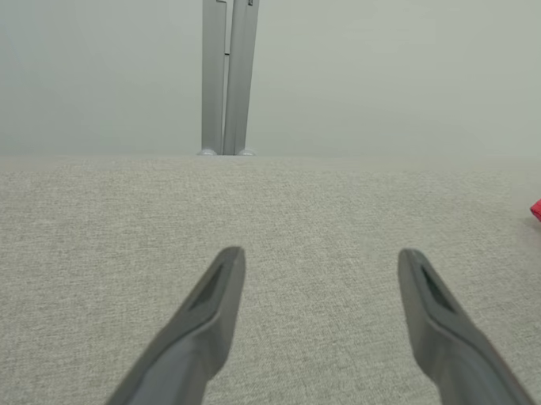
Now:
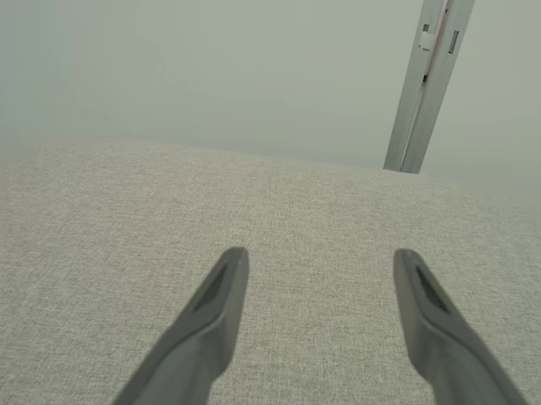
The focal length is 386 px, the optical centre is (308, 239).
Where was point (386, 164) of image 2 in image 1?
[205, 139]
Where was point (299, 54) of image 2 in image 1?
[56, 13]
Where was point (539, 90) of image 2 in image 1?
[353, 46]
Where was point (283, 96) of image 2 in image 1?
[50, 69]
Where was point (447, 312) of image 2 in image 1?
on the gripper
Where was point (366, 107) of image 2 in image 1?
[164, 77]
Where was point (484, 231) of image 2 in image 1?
[288, 225]
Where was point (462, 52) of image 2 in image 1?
[264, 5]
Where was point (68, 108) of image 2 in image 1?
out of view
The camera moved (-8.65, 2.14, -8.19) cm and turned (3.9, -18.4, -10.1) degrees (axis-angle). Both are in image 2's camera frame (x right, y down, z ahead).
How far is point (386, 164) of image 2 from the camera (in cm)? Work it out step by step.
Match in image 1: (205, 139)
Lens distortion: small
Corrected for the turn = (205, 139) rotated by (-3.9, 18.4, 10.1) degrees = (347, 164)
Parallax in x = 347 - 386 = -39 px
Pixels from centre = 347 - 308 = 39 px
Depth = (focal length * move right - pixels from centre * move ahead) / parallax = (386 * (-8.65) - 39 * (-8.19)) / (-39) = (-3338.9 - (-319.41)) / (-39) = -3019.49 / (-39) = 77.4 cm
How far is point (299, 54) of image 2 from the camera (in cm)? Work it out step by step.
Match in image 1: (56, 13)
Lens distortion: too large to triangulate
Estimated depth ~ 66.2 cm
